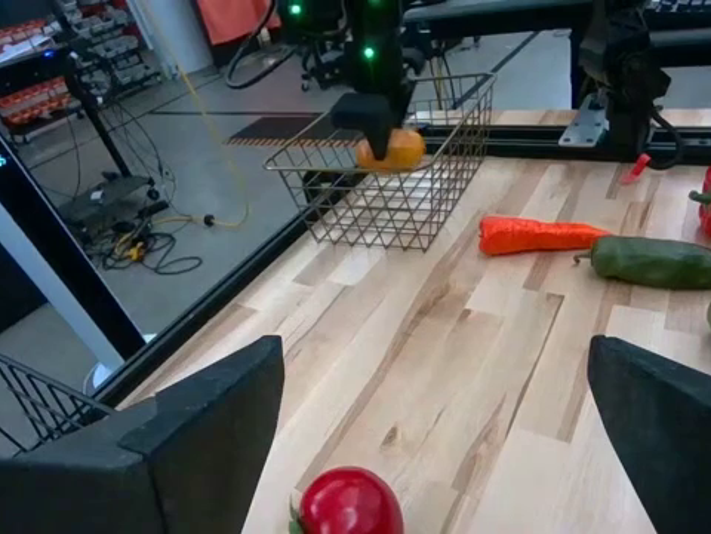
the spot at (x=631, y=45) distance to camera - 53 centimeters
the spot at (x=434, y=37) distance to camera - 104 centimeters
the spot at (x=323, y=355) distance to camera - 47 centimeters
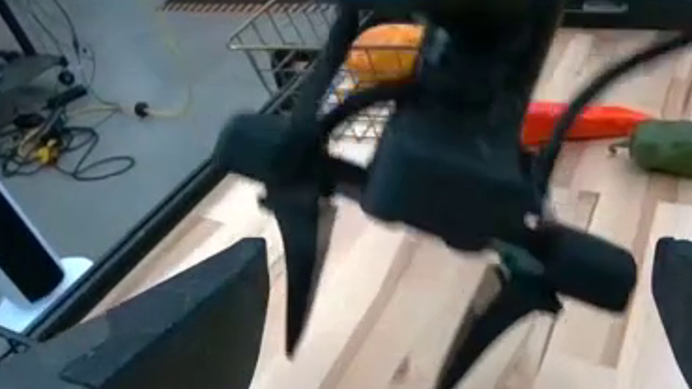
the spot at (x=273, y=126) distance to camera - 26 centimeters
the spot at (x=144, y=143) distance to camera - 253 centimeters
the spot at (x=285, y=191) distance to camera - 26 centimeters
